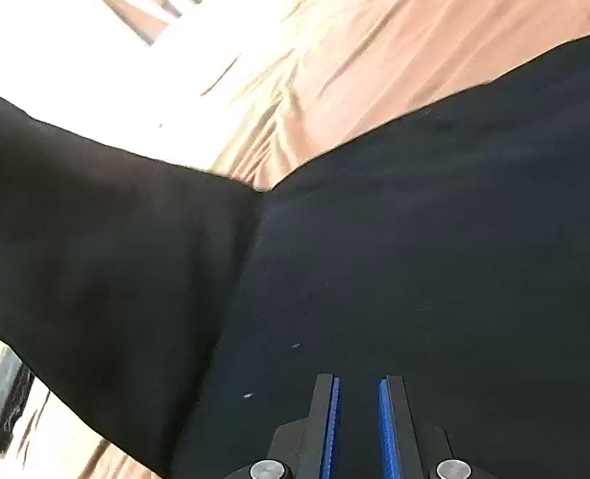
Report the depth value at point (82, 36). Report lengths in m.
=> approximately 1.471 meters
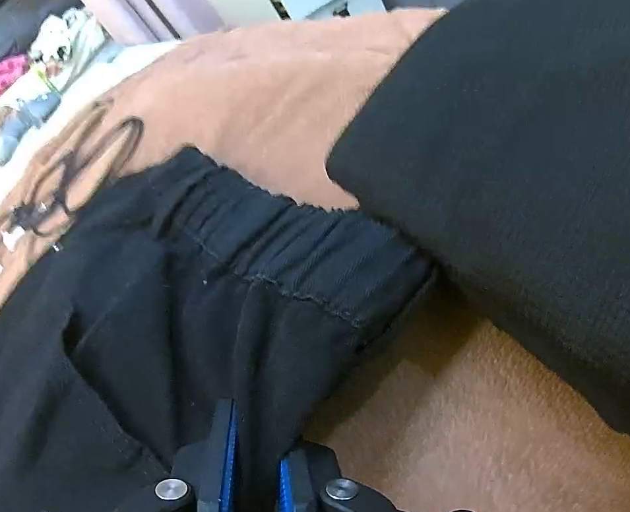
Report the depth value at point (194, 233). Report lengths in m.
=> approximately 0.189 meters
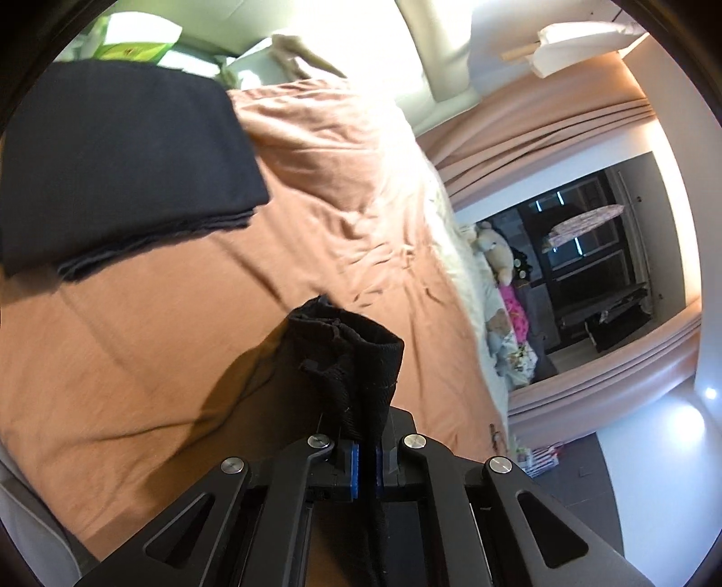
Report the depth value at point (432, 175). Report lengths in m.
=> approximately 0.970 meters
